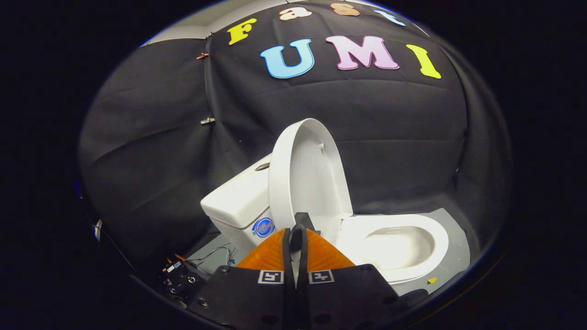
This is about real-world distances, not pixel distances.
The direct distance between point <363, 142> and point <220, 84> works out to 115.3 cm.
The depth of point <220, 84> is 87.5 cm.
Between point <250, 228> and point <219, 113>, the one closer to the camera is point <250, 228>.
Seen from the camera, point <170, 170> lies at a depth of 78.3 cm.
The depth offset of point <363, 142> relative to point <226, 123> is -24.7 cm.
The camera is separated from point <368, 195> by 95.5 cm.
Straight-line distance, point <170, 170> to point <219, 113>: 63.7 cm.
